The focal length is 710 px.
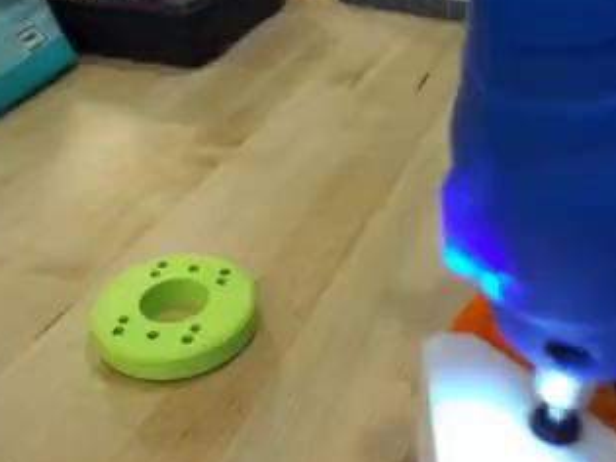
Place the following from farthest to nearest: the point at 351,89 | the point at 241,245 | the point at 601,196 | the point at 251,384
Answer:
the point at 351,89, the point at 241,245, the point at 251,384, the point at 601,196

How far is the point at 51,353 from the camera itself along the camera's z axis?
1.371 ft

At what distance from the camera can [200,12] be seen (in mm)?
717

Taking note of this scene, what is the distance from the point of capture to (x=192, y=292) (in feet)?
1.41

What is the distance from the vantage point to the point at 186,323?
0.40 m

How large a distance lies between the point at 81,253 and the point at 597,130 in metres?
0.46

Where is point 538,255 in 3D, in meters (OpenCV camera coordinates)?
(0.027, 0.003, 0.080)

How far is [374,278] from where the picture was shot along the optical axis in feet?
1.49

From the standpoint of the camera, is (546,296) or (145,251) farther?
(145,251)

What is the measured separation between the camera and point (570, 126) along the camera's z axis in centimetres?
7.2

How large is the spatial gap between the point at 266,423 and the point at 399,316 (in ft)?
0.35

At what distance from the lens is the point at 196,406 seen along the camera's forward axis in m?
0.38

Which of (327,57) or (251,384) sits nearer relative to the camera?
(251,384)

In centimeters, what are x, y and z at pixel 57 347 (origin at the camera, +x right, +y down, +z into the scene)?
(-13.9, 6.6, 42.1)

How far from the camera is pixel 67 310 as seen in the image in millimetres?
449

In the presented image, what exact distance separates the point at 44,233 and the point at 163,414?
19.5cm

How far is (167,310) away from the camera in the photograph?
0.43 m

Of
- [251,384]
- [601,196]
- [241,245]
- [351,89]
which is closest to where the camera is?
[601,196]

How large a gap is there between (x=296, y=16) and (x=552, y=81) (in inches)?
32.24

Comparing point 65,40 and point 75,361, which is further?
point 65,40

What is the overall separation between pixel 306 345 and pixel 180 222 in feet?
0.51

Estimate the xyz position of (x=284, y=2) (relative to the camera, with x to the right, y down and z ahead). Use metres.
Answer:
(-0.026, -0.276, 0.884)
